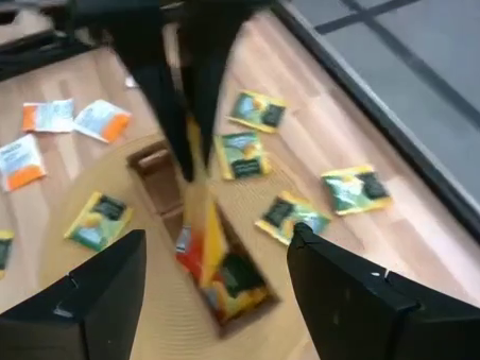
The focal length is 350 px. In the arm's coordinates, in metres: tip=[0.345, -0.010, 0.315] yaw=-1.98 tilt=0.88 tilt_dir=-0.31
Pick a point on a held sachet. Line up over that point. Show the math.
Held sachet: pixel (206, 242)
Spot straight below the gripper: (233, 345)
Error right in the image ≈ -0.008 m
Error up in the image ≈ 0.014 m
Image right, in the arm's axes = (cos(yaw), sin(yaw)) = (cos(-1.98), sin(-1.98)) = (-0.398, -0.917)
Image up, in the arm's axes = (-sin(yaw), cos(yaw)) = (0.917, -0.398)
Move = error right × image right + error up × image up = -0.008 × (-0.398, -0.917) + 0.014 × (0.917, -0.398) = (0.016, 0.002) m
New position = tip + move = (0.345, -0.010) + (0.016, 0.002) = (0.361, -0.008) m
Length of the move = √(0.016² + 0.002²) = 0.016 m
Lined up already (within 0.02 m)? 0.016 < 0.02, so yes
